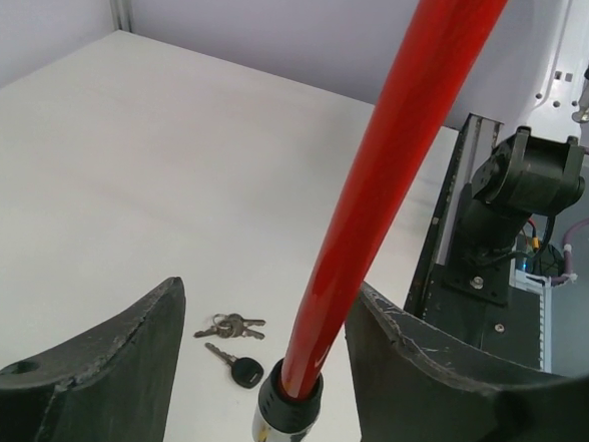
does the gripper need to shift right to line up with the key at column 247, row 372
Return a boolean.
False

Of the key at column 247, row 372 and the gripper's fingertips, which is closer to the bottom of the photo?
The key at column 247, row 372

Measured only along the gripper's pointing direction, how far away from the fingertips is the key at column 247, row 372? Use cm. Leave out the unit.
7.0

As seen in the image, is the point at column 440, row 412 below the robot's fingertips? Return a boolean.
True

